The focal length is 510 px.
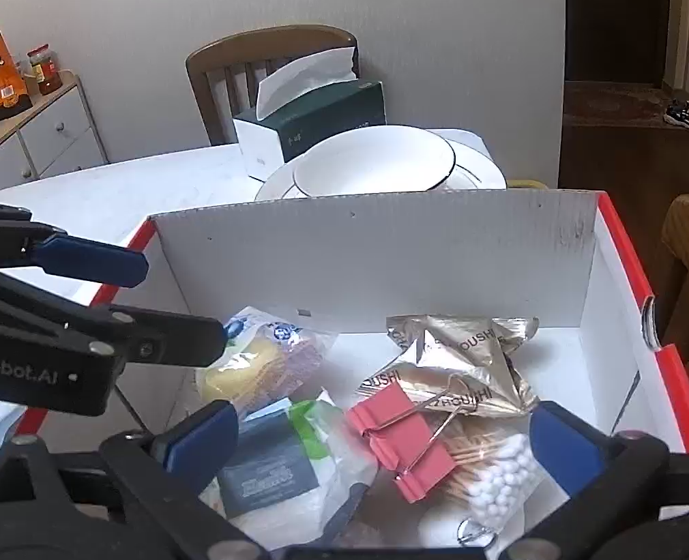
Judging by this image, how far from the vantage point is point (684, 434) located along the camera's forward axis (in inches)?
5.67

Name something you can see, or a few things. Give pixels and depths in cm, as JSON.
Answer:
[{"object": "green tissue box", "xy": [316, 120], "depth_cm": 49.6}, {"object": "blueberry cake packet", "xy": [261, 362], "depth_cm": 27.6}, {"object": "pink binder clip", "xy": [401, 447], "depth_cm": 21.7}, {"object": "dark packet", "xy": [268, 478], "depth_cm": 21.4}]

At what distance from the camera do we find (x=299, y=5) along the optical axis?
1.084m

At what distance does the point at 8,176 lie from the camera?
3.178 ft

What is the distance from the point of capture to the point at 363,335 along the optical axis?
1.137 feet

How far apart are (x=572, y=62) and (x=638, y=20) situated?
0.491 metres

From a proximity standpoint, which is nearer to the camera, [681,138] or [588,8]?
[681,138]

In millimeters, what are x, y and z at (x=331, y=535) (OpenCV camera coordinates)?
(-7, 105, 191)

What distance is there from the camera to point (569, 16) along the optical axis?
2310 millimetres

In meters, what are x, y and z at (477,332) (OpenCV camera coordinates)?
(0.074, 0.029, 0.274)

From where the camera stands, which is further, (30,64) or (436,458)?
(30,64)

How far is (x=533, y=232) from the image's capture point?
0.276 m

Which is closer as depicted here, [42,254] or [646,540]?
[646,540]

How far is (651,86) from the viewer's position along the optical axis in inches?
96.23

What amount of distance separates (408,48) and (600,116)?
159.7 cm

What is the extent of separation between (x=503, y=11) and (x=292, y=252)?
1036 millimetres

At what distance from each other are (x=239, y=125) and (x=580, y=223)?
0.378 metres

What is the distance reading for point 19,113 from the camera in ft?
3.527
